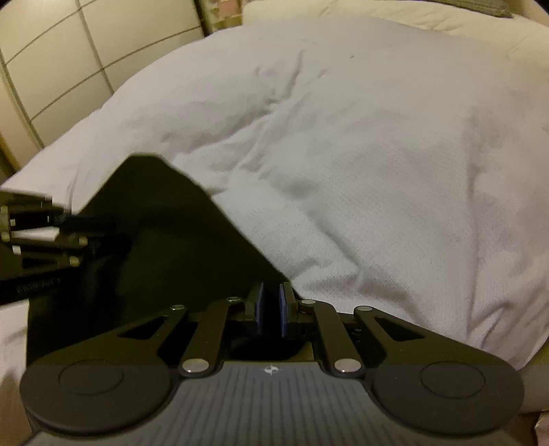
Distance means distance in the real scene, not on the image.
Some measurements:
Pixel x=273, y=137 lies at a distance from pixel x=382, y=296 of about 7 inches.
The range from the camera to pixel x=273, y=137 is 9 inches.
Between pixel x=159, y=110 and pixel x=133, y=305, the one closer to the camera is pixel x=133, y=305.
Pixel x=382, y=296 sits 5 inches from the camera.
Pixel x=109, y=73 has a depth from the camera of 58 inches.
